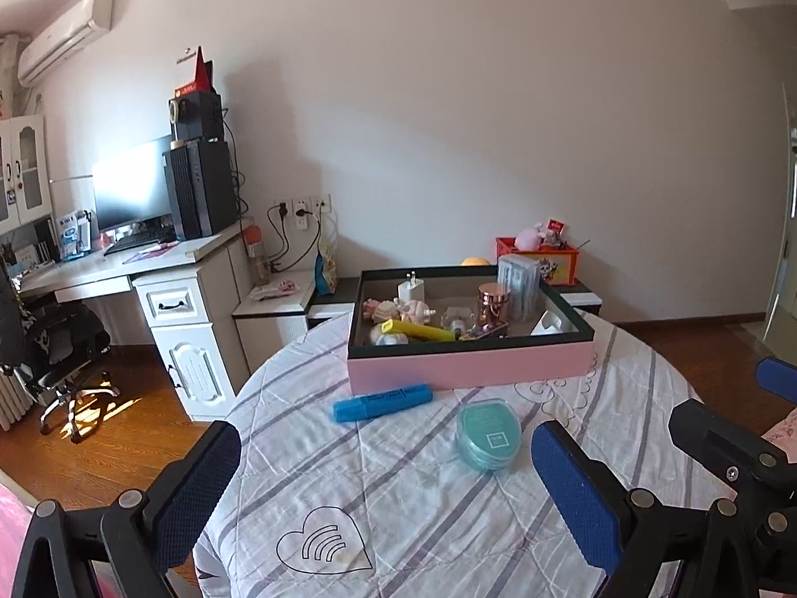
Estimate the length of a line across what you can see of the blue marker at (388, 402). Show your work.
Actual size ≈ 10.5 cm
Opposite edges: (332, 414), (433, 394)
Size in the image = √((433 − 332)² + (414 − 394)²) = 103 px
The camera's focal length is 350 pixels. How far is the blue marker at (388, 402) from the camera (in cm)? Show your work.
Depth = focal length × actual size ÷ size in the image = 350 × 10.5 ÷ 103 = 35.7 cm
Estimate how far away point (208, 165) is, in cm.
111.0
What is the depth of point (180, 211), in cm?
111.8
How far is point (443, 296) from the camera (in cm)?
57.3
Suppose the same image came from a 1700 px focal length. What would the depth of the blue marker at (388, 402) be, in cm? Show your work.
Depth = focal length × actual size ÷ size in the image = 1700 × 10.5 ÷ 103 = 173.3 cm
